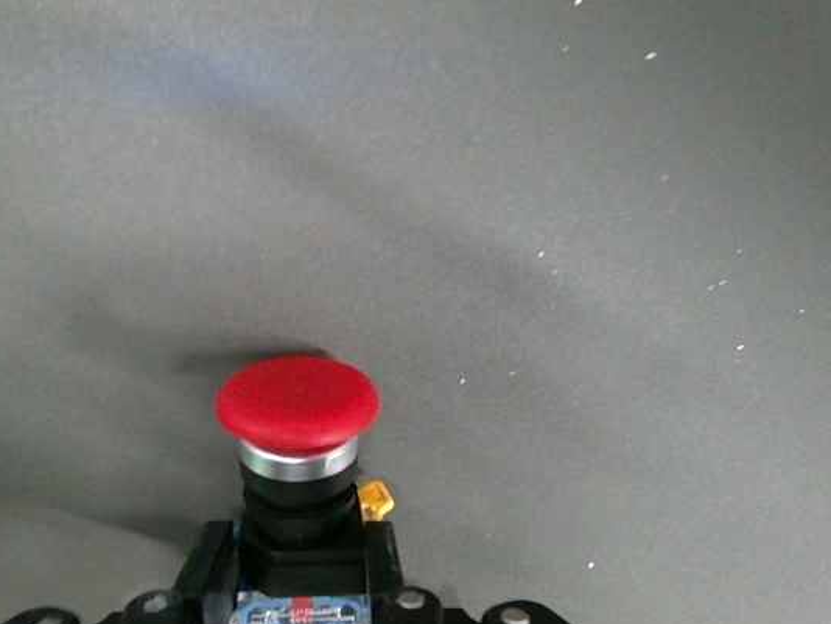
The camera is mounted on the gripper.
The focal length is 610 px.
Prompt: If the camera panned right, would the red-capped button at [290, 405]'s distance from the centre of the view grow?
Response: yes

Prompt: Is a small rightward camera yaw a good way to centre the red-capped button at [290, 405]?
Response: no

